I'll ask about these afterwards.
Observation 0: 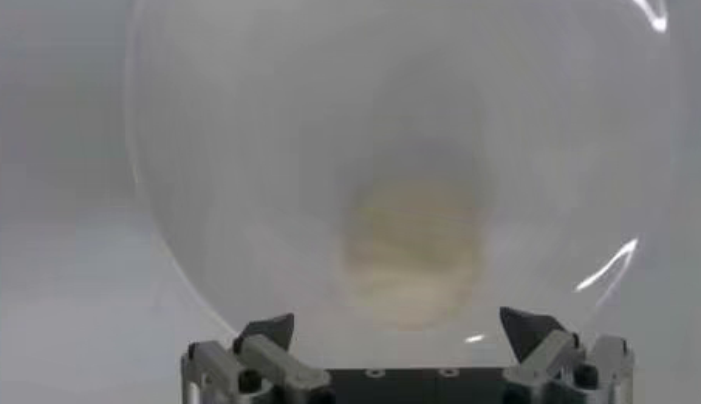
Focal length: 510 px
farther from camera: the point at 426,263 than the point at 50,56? Yep
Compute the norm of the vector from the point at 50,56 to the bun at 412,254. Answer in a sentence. My estimate is 21.8 centimetres.
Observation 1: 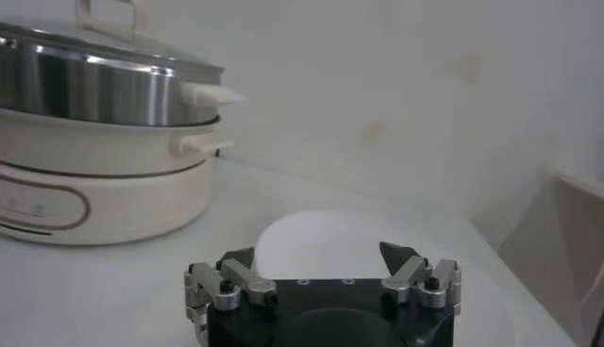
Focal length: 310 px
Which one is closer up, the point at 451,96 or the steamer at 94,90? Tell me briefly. Looks like the steamer at 94,90.
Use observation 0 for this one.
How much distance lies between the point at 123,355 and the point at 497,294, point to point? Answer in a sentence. The distance is about 22.1 centimetres.
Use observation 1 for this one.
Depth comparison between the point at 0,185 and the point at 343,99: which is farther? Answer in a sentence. I think the point at 343,99.
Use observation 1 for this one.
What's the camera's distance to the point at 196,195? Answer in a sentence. It's roughly 44.3 centimetres from the lens.
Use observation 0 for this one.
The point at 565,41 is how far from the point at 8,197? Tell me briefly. Best guess: 32.1 centimetres.
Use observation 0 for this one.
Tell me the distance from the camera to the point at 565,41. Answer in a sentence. It's about 30.4 centimetres away.
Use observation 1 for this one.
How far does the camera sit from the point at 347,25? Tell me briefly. 66.5 centimetres.
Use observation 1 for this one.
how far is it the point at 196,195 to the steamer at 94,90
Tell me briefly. roughly 18.5 centimetres
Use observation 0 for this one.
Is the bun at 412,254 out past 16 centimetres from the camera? Yep
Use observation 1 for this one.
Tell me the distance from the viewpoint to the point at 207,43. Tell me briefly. Estimated at 73.3 centimetres.
